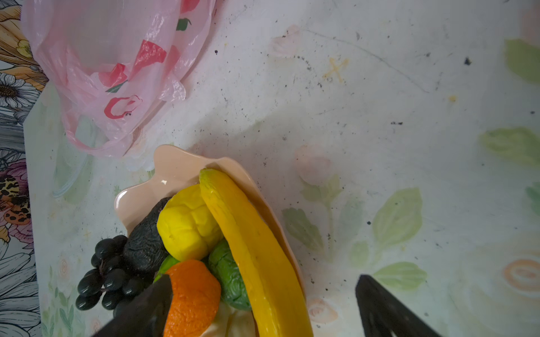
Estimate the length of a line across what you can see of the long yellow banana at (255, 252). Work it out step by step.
Physical size ≈ 3.1 cm
Edge pixels: (235, 261), (278, 244)
Apparent size = sqrt((278 - 235)^2 + (261 - 244)^2) = 46 px
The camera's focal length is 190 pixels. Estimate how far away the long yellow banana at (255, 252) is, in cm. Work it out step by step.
Distance = focal length * physical size / apparent size = 190 * 3.1 / 46 = 12.8 cm
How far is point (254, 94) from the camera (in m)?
0.227
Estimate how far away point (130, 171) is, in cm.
33.8
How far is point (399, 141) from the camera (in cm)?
16.2
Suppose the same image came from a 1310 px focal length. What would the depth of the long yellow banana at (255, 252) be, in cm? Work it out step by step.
Distance = focal length * physical size / apparent size = 1310 * 3.1 / 46 = 88.3 cm
